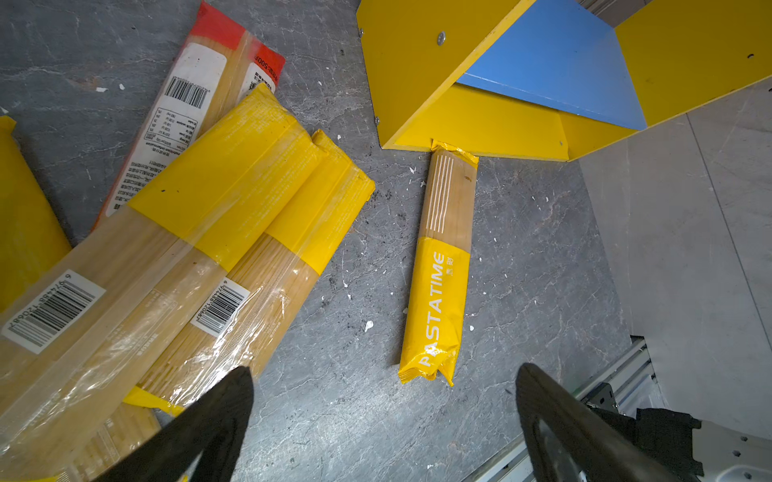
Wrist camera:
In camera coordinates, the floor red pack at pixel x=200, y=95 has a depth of 24.2 cm.
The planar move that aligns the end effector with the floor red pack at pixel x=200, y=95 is 16.3 cm to the left and 7.8 cm up.
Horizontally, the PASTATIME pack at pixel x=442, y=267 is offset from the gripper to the right.
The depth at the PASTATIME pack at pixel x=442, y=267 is 34.1 cm.
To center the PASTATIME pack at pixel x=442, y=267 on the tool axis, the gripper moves 7.6 cm to the right and 10.7 cm down.
